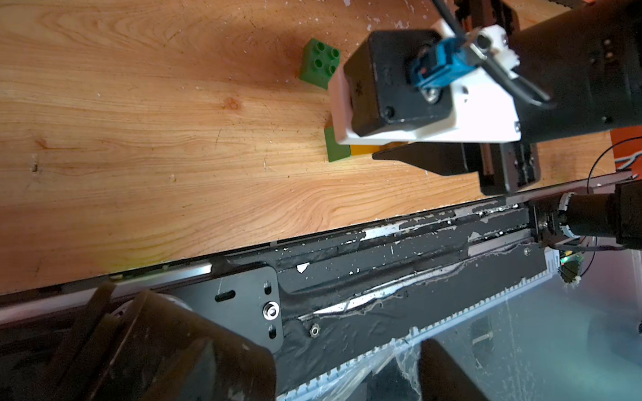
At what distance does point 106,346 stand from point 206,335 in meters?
0.038

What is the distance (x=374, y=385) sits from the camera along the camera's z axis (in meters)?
0.312

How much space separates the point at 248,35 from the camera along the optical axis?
0.260 meters

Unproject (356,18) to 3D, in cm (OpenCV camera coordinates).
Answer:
(3.8, -18.4, 31.7)

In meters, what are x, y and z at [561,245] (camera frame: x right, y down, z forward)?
(0.373, 0.064, 0.482)

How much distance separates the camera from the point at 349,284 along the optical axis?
304 millimetres

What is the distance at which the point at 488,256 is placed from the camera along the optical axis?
15.99 inches

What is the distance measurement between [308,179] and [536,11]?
505 mm

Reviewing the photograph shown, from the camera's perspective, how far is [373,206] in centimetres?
32.0

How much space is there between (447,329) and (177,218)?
317 millimetres

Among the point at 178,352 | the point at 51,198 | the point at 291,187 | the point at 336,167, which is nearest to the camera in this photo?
the point at 178,352

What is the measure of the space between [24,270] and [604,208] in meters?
0.635

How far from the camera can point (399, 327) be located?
330 mm

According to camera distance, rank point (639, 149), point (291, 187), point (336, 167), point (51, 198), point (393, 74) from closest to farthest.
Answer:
point (393, 74), point (51, 198), point (291, 187), point (336, 167), point (639, 149)

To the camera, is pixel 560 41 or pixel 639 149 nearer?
pixel 560 41

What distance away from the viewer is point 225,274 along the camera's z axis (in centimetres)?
24.2

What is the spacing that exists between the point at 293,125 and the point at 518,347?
1.365 ft

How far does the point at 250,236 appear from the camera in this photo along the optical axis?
0.840ft

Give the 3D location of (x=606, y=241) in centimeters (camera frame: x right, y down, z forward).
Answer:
(47.0, 6.1, 51.2)

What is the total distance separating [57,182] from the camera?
0.195 m

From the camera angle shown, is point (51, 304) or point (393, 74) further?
point (51, 304)

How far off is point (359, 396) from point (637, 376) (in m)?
0.664

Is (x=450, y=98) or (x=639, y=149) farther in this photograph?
(x=639, y=149)
